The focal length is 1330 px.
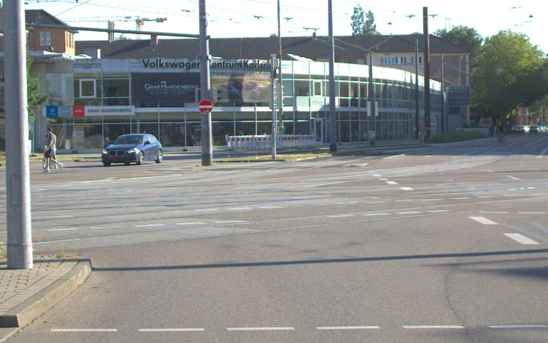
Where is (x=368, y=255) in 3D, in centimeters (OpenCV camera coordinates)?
(119, 105, 1683)

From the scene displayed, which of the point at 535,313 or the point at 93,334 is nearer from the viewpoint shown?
the point at 93,334

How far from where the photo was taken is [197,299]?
40.8ft

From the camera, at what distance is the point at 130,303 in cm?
1207

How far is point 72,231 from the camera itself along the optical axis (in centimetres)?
2009

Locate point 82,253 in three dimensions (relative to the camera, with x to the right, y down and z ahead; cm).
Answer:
(-242, 103, 1690)

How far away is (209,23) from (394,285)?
1649 inches

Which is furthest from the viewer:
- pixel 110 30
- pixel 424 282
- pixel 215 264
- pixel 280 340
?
pixel 110 30

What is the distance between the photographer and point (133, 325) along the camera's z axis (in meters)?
10.7

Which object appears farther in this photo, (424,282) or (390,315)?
(424,282)

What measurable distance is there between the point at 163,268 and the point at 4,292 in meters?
3.37

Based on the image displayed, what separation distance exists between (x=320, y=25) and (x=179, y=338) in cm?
4590

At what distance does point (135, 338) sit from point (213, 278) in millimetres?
4295

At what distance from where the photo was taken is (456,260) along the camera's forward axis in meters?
16.2

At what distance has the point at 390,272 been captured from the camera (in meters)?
15.1

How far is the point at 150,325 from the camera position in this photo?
10.8m

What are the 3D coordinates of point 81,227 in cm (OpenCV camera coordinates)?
(-302, 88, 2093)

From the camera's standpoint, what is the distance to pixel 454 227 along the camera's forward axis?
67.9 feet

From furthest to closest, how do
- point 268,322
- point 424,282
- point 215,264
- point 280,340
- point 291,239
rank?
point 291,239
point 215,264
point 424,282
point 268,322
point 280,340

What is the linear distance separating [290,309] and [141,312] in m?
1.32

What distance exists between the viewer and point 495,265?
1579cm

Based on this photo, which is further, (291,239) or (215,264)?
(291,239)

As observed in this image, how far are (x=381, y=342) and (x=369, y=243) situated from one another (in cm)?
817
